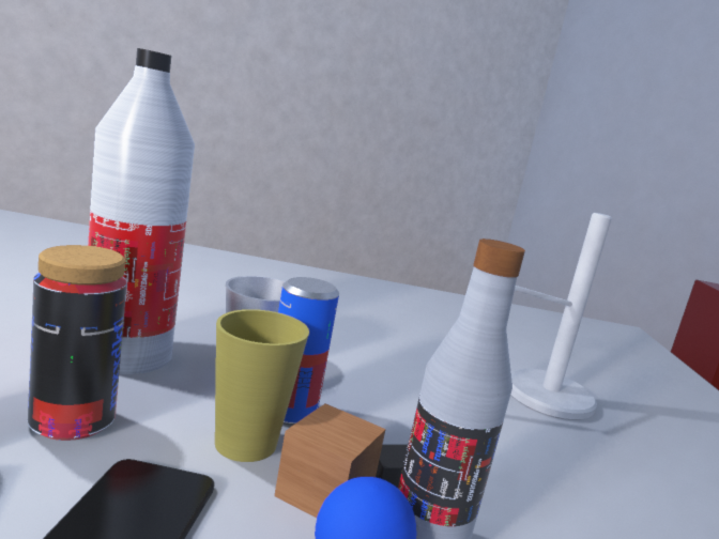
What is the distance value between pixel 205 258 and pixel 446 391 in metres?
0.74

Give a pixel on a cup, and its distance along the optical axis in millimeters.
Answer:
(255, 380), 450 millimeters

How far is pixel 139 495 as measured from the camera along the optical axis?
0.41m

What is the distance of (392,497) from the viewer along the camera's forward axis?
0.36 m

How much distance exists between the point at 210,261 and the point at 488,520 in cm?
69.4

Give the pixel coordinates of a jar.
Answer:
(76, 341)

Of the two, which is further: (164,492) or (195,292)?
(195,292)

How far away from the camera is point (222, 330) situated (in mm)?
451

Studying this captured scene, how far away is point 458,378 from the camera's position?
1.177 feet

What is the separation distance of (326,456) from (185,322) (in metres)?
0.38

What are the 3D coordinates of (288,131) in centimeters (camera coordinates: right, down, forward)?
(-35.1, -68.9, 285.0)

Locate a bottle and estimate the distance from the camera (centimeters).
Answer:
[144, 205], 54.2 centimeters

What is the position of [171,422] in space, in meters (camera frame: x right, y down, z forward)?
(-0.166, 0.136, 0.516)

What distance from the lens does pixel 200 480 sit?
1.427ft

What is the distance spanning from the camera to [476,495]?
15.03 inches

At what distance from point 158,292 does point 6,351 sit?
164mm

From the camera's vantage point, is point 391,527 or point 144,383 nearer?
point 391,527

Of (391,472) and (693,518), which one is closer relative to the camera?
(391,472)

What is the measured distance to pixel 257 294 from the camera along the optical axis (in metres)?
0.67

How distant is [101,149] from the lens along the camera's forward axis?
534 mm
